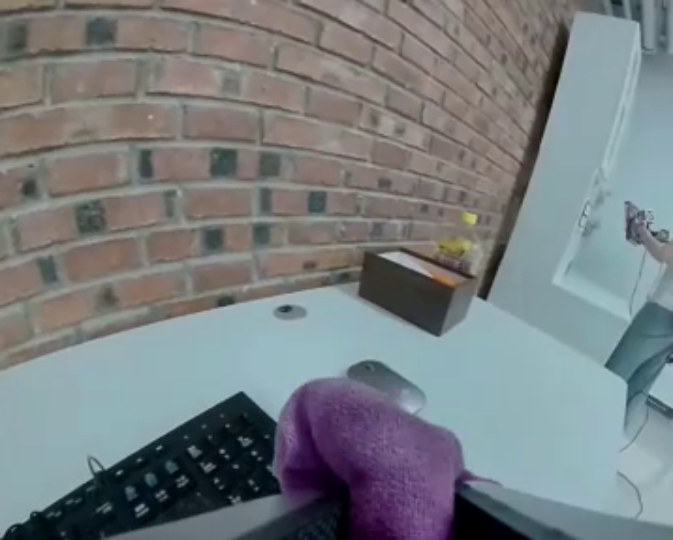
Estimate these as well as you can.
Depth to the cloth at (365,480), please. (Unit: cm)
I'd estimate 7.9 cm.
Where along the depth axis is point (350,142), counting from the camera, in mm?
Depth: 569 mm.
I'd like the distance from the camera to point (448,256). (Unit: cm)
Estimated at 58.3 cm.
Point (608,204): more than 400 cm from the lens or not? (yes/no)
No.
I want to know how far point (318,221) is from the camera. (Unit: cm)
It's about 59.0 cm away.
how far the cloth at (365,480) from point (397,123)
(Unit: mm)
Around 681 mm, point to point.
